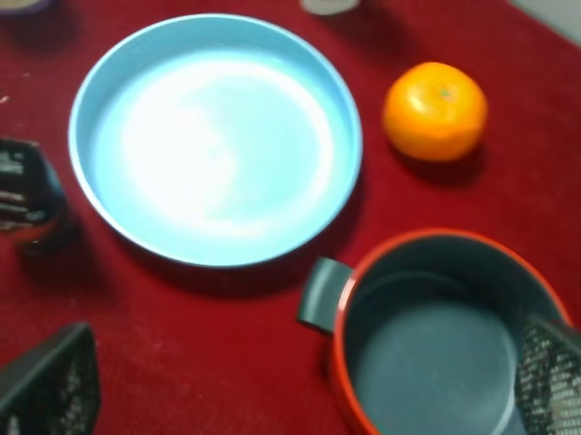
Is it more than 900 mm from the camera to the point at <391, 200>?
no
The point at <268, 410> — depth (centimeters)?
36.5 cm
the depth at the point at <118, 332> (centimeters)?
37.5 cm
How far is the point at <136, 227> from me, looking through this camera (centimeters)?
39.2 cm
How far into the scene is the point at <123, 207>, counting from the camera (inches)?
15.7 in
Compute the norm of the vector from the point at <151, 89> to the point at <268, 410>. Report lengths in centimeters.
26.3 cm
